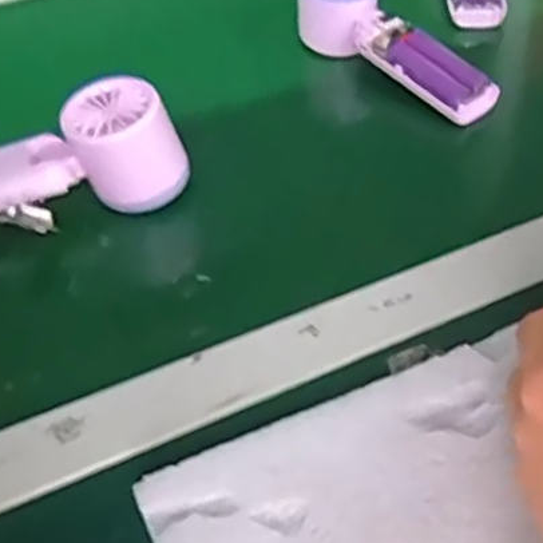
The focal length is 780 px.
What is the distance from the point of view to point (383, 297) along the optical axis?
414 millimetres

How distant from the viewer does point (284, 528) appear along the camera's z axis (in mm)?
316

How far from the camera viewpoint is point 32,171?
18.59 inches

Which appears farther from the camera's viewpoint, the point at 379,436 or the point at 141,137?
the point at 141,137

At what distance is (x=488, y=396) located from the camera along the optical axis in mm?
352

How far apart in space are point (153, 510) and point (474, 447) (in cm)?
14.1

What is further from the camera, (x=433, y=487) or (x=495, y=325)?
(x=495, y=325)

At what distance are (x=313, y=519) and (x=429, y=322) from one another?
130mm

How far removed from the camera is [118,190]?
0.470 meters

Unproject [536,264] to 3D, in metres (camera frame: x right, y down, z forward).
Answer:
(0.147, -0.004, 0.418)

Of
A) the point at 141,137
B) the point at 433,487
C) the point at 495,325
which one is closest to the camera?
the point at 433,487

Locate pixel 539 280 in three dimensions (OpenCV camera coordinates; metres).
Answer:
(0.148, 0.004, 0.416)

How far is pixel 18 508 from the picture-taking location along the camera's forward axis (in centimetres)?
35.1

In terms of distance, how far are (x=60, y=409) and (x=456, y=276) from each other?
20.9 centimetres

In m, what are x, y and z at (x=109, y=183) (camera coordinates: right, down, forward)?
(-0.088, -0.047, 0.470)

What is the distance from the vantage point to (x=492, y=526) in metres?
0.309

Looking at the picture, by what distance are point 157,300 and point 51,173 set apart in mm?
96

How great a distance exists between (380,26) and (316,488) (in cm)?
34.6

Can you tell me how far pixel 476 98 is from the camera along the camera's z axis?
0.512m

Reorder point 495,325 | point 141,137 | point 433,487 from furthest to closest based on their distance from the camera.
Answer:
point 141,137 > point 495,325 > point 433,487

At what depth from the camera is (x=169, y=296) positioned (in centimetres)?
44.0

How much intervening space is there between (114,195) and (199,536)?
22.4 centimetres

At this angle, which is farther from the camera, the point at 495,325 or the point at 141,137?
the point at 141,137
